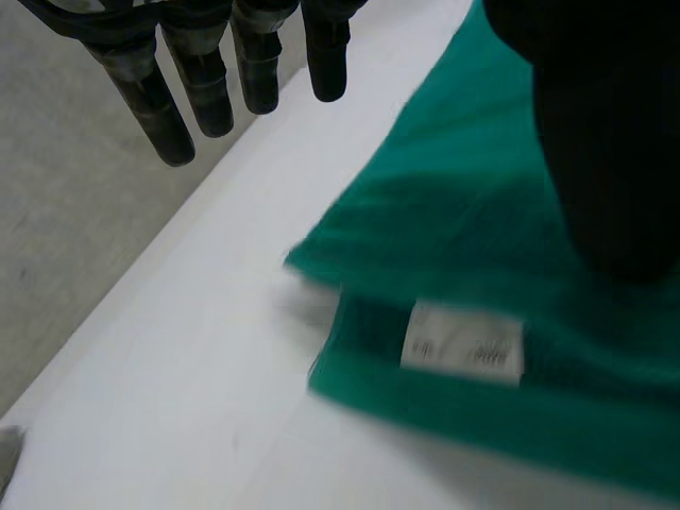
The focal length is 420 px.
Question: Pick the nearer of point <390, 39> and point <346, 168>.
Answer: From the camera's viewpoint, the closer of point <390, 39> and point <346, 168> is point <346, 168>.

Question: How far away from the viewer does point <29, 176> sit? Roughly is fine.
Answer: The camera sees point <29, 176> at a depth of 0.55 metres.

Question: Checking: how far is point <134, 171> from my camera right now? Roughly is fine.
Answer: The camera sees point <134, 171> at a depth of 0.62 metres.

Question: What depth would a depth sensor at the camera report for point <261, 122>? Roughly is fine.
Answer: Point <261, 122> has a depth from the camera of 0.64 metres.

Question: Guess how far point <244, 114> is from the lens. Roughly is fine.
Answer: The distance from the camera to point <244, 114> is 0.70 metres.

